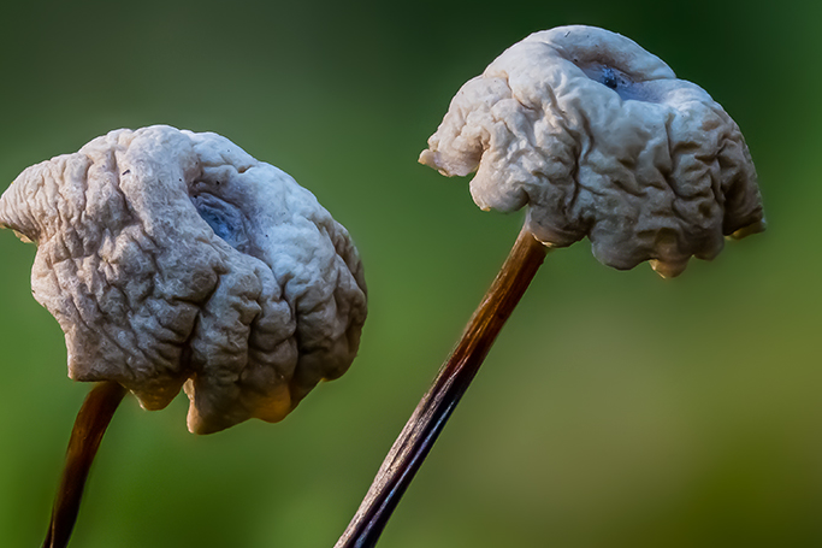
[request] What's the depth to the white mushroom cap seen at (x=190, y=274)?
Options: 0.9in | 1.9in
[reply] 1.9in
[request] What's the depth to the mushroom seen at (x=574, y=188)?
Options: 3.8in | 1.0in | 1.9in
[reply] 1.9in
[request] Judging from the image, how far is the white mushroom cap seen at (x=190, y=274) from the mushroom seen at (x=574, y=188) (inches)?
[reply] 0.5in
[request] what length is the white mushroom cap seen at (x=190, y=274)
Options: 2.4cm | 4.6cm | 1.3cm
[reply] 1.3cm
